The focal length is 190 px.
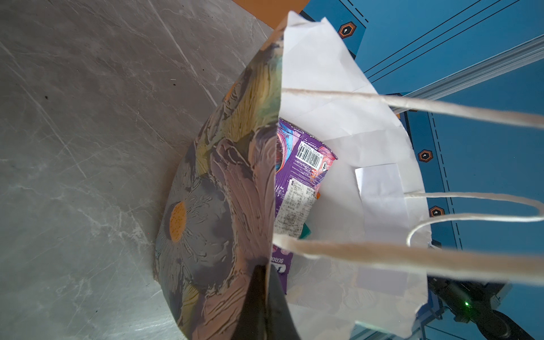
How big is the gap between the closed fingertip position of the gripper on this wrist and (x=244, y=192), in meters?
0.041

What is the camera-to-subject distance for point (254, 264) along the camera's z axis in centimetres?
9.0

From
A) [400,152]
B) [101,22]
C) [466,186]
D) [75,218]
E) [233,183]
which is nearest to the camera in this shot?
[233,183]

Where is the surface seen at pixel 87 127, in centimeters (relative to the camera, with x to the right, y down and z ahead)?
(-23.6, -4.9, 25.2)

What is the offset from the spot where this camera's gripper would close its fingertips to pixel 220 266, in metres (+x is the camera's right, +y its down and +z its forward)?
(-0.028, 0.006, 0.023)

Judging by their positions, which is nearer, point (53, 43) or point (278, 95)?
point (278, 95)

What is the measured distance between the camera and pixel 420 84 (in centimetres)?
69.8

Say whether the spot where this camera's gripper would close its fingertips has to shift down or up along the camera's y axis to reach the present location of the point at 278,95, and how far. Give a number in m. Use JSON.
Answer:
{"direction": "up", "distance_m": 0.082}

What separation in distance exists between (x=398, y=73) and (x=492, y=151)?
36.1cm

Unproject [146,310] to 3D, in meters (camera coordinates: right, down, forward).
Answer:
(-0.159, 0.178, 0.252)

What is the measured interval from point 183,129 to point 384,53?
2.024 feet

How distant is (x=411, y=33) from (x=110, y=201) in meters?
0.755

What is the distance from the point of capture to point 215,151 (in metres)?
0.138

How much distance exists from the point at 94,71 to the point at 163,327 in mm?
345

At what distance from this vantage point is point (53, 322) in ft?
0.676

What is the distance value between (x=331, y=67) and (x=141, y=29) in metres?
0.348

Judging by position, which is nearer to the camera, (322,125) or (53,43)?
(322,125)

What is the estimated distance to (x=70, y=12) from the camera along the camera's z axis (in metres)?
0.264

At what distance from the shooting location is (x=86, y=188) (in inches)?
9.46

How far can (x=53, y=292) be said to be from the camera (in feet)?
0.688

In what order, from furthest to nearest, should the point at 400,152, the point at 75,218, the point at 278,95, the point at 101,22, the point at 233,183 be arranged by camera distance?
the point at 101,22
the point at 75,218
the point at 400,152
the point at 233,183
the point at 278,95

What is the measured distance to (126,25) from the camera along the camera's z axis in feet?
0.991

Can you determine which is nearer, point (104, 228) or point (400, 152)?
point (400, 152)

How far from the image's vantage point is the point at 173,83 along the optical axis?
32.8cm

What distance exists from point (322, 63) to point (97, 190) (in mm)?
296

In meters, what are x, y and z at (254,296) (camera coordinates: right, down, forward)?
(-0.005, 0.047, 0.073)

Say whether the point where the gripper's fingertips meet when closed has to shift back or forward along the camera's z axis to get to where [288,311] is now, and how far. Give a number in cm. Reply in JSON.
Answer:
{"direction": "back", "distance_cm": 2.7}
